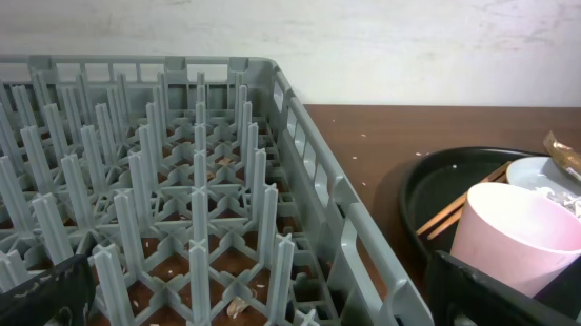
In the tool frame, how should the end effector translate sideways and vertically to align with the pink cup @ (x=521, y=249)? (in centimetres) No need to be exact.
right by 17 cm, down by 9 cm
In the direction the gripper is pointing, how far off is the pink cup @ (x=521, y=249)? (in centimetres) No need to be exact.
10 cm
